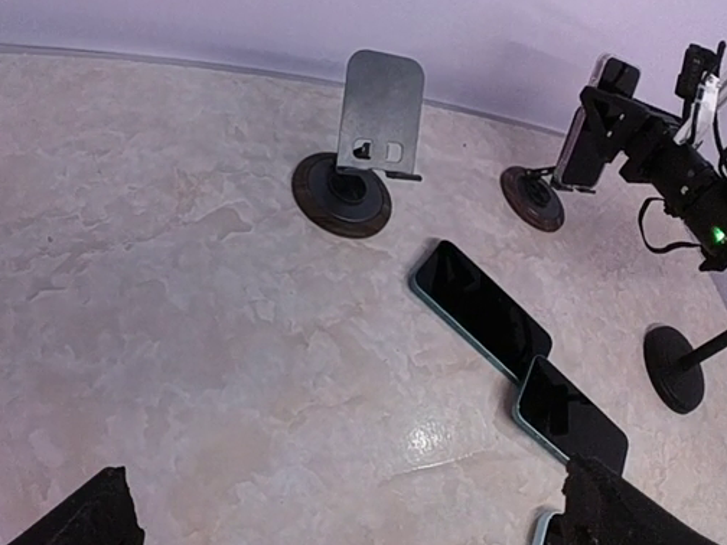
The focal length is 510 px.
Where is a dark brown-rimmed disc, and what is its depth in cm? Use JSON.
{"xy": [349, 205], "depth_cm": 43.7}
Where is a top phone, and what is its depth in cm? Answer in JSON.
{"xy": [449, 281], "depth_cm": 43.5}
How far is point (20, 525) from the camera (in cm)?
21.6
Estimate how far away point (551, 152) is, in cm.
66.9
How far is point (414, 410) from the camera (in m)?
0.361
